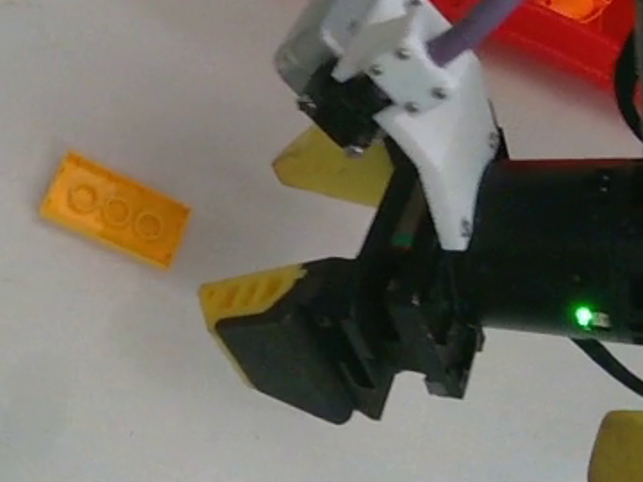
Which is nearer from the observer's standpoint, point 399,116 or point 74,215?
point 399,116

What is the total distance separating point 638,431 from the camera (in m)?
0.09

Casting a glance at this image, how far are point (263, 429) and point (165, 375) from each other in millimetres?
55

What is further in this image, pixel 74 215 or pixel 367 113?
pixel 74 215

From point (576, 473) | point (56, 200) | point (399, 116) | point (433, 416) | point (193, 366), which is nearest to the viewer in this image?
point (399, 116)

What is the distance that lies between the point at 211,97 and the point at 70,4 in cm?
8.2

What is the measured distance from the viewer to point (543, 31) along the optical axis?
16.23 inches

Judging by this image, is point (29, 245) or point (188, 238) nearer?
point (29, 245)

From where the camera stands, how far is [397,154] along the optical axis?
24.1cm

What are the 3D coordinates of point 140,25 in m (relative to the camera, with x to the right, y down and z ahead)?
(-0.090, -0.107, 0.336)

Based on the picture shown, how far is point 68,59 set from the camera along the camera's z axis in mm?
316

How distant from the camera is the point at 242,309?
0.778 ft

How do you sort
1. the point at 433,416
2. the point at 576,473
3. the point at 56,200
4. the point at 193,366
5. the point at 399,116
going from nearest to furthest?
the point at 399,116, the point at 56,200, the point at 193,366, the point at 433,416, the point at 576,473

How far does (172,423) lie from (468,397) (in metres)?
0.17

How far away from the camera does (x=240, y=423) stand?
1.101 feet

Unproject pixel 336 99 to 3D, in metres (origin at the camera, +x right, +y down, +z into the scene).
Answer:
(0.004, -0.039, 0.193)

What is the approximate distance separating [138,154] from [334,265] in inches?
5.85

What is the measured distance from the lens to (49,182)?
304 millimetres

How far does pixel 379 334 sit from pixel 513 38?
25.5 centimetres

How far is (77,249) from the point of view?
0.31 m

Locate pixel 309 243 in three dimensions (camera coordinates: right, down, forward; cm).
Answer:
(-0.7, 0.1, 36.6)

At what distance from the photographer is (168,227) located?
320mm

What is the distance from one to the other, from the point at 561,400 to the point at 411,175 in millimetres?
252
